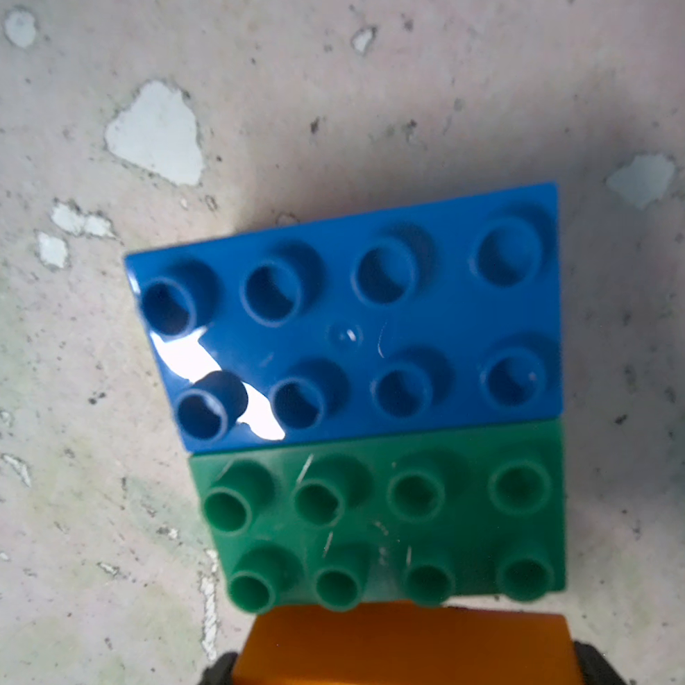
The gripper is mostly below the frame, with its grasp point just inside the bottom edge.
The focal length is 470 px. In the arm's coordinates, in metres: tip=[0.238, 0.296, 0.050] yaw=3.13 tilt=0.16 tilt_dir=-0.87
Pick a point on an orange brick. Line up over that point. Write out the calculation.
Orange brick: pixel (407, 643)
Spot straight below the gripper: (398, 667)
Gap right in the picture ≈ 0.002 m
Gap up in the picture ≈ 0.011 m
Picture right, in the arm's axes = (cos(yaw), sin(yaw)) = (cos(3.13), sin(3.13)) = (-1.000, 0.012)
Picture up, in the arm's axes = (-sin(yaw), cos(yaw)) = (-0.012, -1.000)
Move = gap right × picture right + gap up × picture up = 0.002 × (-1.000, 0.012) + 0.011 × (-0.012, -1.000) = (-0.002, -0.011) m
Goal = tip + move = (0.238, 0.296) + (-0.002, -0.011) = (0.236, 0.285) m
Length of the move = √((-0.002)² + (-0.011)²) = 0.011 m
Already lined up (within 0.02 m)? 0.011 < 0.02, so yes
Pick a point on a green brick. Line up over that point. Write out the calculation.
Green brick: pixel (386, 518)
Spot straight below the gripper: (398, 667)
Gap right in the picture ≈ -0.002 m
Gap up in the picture ≈ 0.035 m
Picture right, in the arm's axes = (cos(yaw), sin(yaw)) = (cos(3.13), sin(3.13)) = (-1.000, 0.012)
Picture up, in the arm's axes = (-sin(yaw), cos(yaw)) = (-0.012, -1.000)
Move = gap right × picture right + gap up × picture up = -0.002 × (-1.000, 0.012) + 0.035 × (-0.012, -1.000) = (0.002, -0.035) m
Goal = tip + move = (0.238, 0.296) + (0.002, -0.035) = (0.240, 0.261) m
Length of the move = √(0.002² + (-0.035)²) = 0.035 m
Already lined up (within 0.02 m)? 0.035 ≥ 0.02, so no
